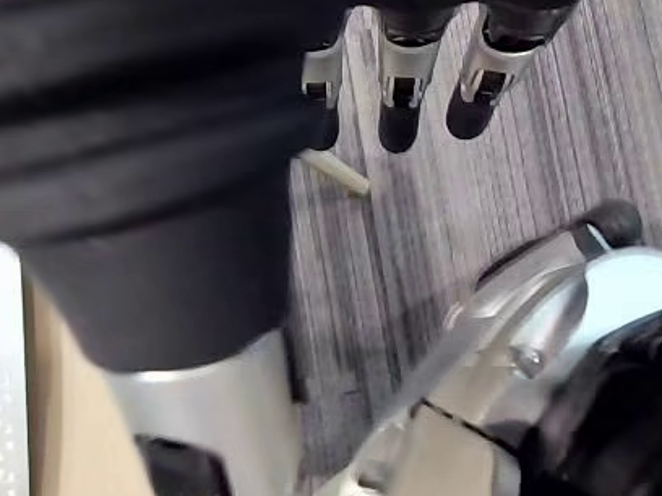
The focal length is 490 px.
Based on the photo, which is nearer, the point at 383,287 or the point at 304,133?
the point at 304,133

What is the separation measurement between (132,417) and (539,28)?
123 mm

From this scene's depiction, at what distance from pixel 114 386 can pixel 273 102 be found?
50mm

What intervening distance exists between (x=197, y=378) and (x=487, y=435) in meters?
0.126

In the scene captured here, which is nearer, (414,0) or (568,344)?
(414,0)

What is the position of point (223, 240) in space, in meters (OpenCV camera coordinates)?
(-0.014, -0.001, 0.064)

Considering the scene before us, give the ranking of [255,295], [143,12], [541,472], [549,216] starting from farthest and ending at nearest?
[549,216]
[541,472]
[255,295]
[143,12]

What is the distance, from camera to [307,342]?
69.0 cm

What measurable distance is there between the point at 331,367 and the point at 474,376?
1.665ft

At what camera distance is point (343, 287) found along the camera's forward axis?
0.679m

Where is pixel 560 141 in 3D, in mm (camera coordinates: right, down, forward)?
(277, -128, 599)

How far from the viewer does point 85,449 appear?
27.8 cm

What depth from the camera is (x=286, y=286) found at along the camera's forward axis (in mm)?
78

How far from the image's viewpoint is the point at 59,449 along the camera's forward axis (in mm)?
285

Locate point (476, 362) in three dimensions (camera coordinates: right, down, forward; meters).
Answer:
(0.057, 0.045, 0.190)

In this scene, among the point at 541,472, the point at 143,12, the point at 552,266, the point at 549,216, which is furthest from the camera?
the point at 549,216

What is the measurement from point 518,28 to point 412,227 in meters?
0.531

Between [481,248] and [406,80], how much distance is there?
0.487m

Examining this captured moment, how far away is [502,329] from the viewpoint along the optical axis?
192mm

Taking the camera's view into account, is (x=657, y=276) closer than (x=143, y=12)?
No

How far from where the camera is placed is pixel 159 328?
0.220ft

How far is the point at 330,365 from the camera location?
67.6 cm

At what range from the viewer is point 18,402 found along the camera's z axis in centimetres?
29.3
